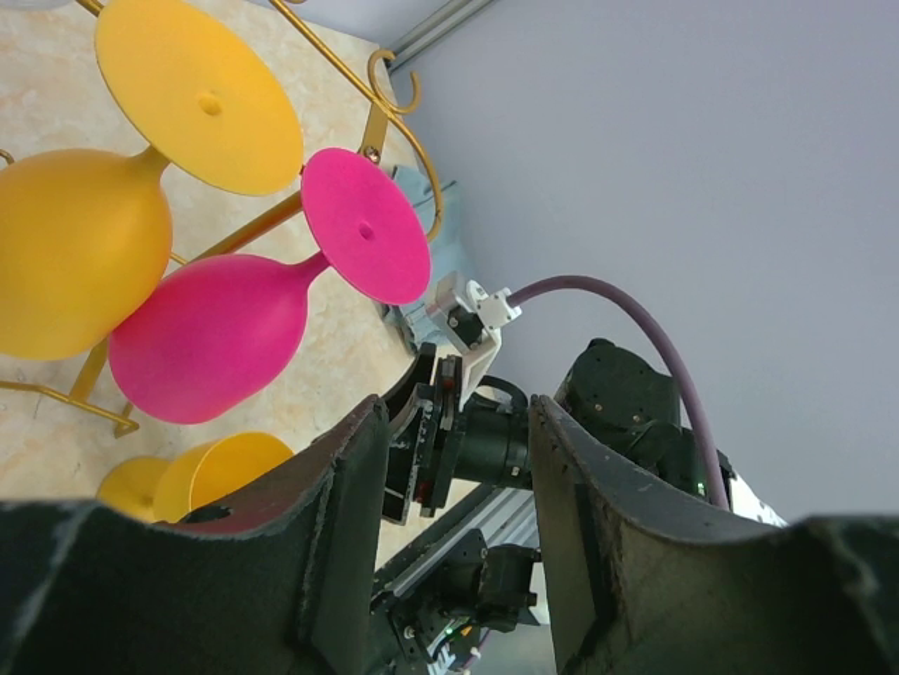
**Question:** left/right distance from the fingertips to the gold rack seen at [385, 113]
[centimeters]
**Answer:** My estimate is 4.1 cm to the left.

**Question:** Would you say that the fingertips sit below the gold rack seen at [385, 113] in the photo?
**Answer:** Yes.

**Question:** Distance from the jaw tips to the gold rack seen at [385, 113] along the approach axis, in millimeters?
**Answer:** About 195 mm.

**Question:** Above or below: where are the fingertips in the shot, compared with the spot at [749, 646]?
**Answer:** The fingertips appear above the spot at [749, 646] in the shot.

